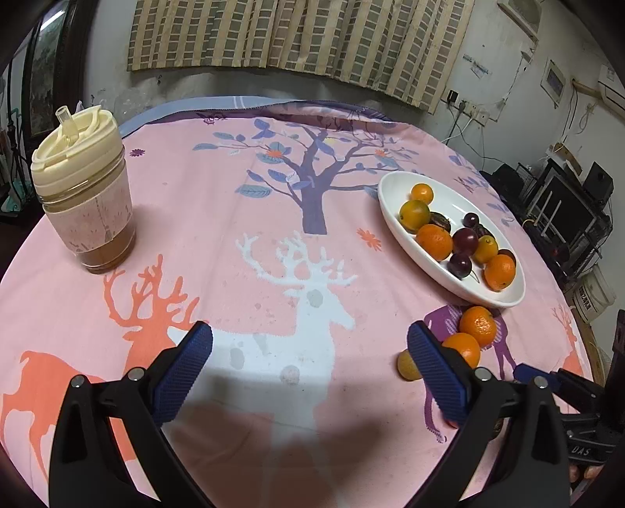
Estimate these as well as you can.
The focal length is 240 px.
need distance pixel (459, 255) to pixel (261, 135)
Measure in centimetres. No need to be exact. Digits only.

36

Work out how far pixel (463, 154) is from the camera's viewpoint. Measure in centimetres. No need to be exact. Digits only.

105

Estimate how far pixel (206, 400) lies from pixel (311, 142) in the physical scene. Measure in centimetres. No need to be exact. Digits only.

42

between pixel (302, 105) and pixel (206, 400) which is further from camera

pixel (302, 105)

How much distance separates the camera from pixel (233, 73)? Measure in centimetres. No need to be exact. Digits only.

79

